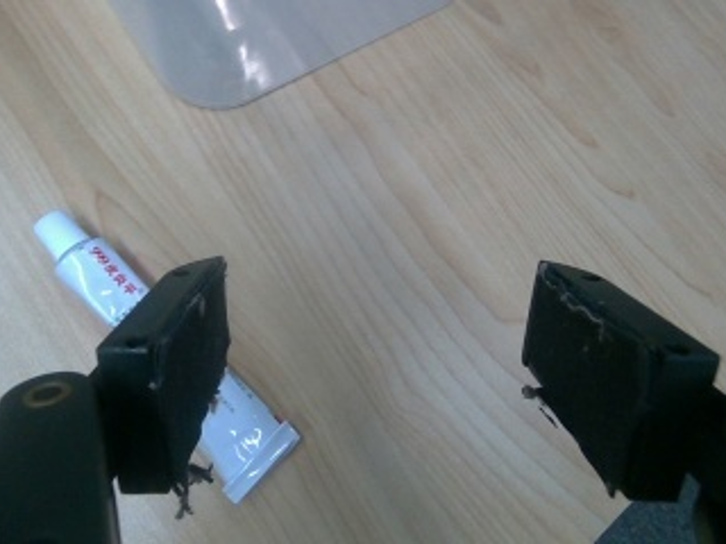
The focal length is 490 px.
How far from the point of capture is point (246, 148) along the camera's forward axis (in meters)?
0.218

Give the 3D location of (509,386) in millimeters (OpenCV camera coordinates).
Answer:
(66, 52, 229)

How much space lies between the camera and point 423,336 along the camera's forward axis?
223mm

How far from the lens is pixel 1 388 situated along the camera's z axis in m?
0.173

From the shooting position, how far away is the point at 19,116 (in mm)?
195

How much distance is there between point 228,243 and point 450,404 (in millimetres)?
119

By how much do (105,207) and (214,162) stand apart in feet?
0.162

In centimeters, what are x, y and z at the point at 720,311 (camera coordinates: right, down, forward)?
(18.6, 2.1, 27.0)

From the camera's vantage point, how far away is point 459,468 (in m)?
0.215

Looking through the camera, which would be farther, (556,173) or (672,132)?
(672,132)

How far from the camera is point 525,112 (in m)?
0.264

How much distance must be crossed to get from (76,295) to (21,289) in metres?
0.020

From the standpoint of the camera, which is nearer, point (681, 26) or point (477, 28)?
point (477, 28)

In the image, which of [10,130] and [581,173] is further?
[581,173]

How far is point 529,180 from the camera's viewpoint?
256 mm

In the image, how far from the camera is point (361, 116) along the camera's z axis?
0.237 metres

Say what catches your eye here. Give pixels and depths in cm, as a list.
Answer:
- tube [103, 282]: 17.3 cm

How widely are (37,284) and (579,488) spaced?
0.810 ft
